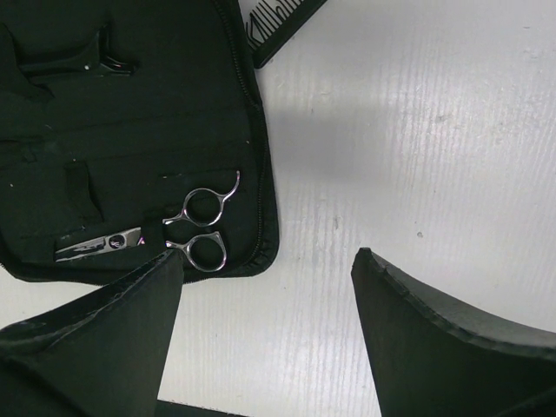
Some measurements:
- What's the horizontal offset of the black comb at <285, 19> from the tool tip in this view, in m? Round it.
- Right 0.01 metres.
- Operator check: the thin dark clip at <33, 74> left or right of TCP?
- Left.
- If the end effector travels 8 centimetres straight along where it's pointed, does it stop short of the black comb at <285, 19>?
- Yes.
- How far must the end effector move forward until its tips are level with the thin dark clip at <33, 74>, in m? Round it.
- 0.11 metres.
